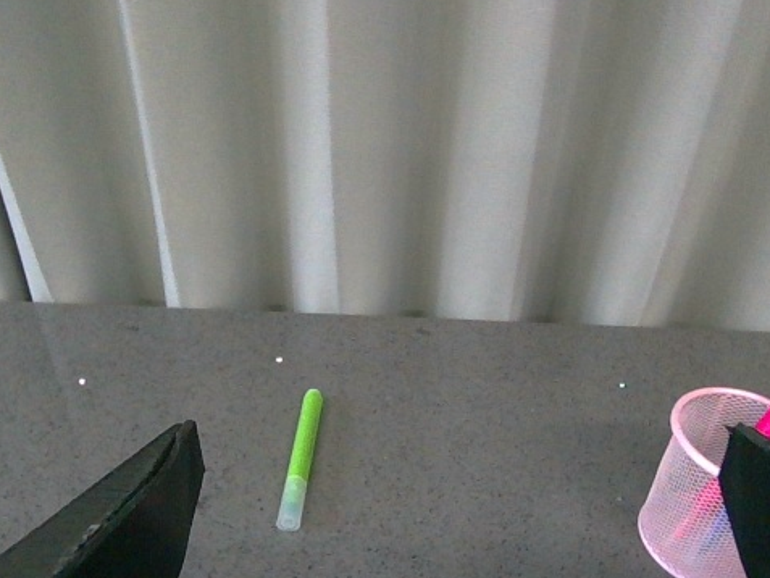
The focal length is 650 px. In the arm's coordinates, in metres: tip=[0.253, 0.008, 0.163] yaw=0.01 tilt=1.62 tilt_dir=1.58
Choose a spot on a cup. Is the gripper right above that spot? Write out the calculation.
Cup: at (696, 502)
Spot straight below the gripper: below the image
Offset right in the image ~ 0.174 m
Offset up in the image ~ 0.205 m
Image right, in the arm's axes = (cos(yaw), sin(yaw)) = (cos(0.01), sin(0.01)) = (1.000, 0.010)
Image up, in the arm's axes = (-sin(yaw), cos(yaw)) = (-0.010, 1.000)
Move = offset right * image right + offset up * image up = 0.174 * (1.000, 0.010) + 0.205 * (-0.010, 1.000) = (0.172, 0.207) m
New position = tip + move = (0.253, 0.008) + (0.172, 0.207) = (0.425, 0.215) m
Distance to move = sqrt(0.172**2 + 0.207**2) = 0.269 m
Lined up (within 0.02 m)? 0.269 >= 0.02, so no
